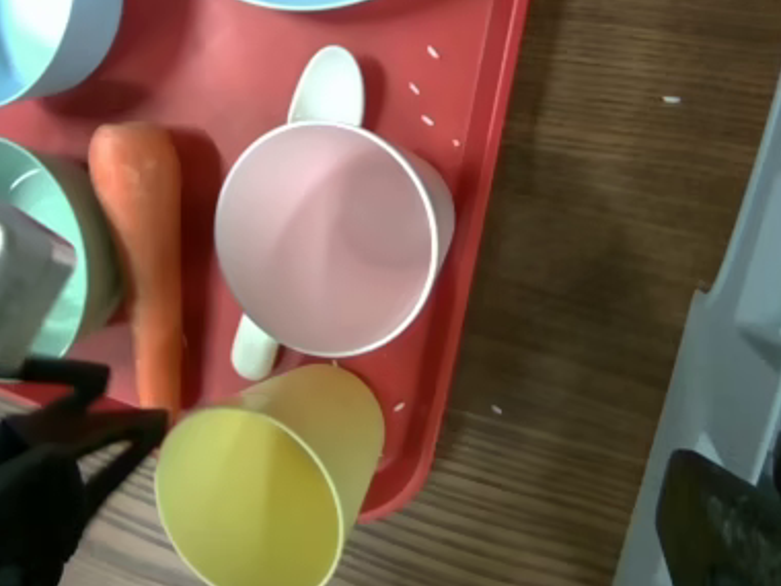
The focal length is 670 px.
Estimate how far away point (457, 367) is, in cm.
29.3
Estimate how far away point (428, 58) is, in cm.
27.6
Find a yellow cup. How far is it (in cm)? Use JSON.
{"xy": [268, 455], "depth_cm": 30.1}
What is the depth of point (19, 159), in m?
0.332
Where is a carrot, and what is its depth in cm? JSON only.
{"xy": [130, 157], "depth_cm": 28.7}
